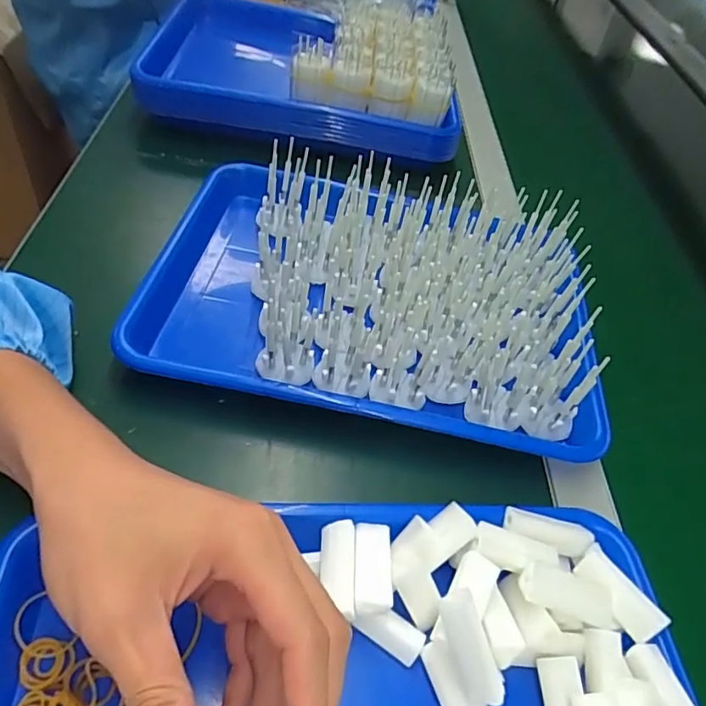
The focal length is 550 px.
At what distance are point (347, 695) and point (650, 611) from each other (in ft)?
0.513

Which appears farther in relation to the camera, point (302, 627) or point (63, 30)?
point (63, 30)

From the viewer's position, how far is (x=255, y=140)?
572mm

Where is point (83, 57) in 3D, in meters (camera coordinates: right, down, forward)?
(-0.492, -0.540, 1.014)

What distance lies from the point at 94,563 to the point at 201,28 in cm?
70.7

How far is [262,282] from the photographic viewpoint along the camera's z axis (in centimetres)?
41.5

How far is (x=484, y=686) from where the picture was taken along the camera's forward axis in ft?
0.807

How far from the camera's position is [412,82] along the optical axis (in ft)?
1.808

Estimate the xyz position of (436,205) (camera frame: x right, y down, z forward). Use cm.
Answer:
(7.2, -12.7, 47.7)

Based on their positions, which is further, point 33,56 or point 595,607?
point 33,56

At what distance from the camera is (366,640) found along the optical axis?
0.917 ft

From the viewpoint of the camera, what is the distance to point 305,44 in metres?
0.575

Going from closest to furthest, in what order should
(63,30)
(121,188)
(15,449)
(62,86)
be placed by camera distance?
(15,449)
(121,188)
(63,30)
(62,86)

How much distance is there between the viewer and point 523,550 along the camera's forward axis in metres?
0.286

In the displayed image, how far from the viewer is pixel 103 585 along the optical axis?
19.5 cm

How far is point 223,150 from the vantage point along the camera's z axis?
0.561 metres

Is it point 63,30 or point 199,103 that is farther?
point 63,30

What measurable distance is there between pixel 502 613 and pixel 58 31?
45.16 inches

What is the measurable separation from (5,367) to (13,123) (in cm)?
120.9

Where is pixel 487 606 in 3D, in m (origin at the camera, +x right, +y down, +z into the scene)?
(0.066, 0.124, 0.271)

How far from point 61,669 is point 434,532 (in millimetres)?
187

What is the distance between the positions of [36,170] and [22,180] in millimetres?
43

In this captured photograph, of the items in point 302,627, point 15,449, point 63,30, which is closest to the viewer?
point 302,627
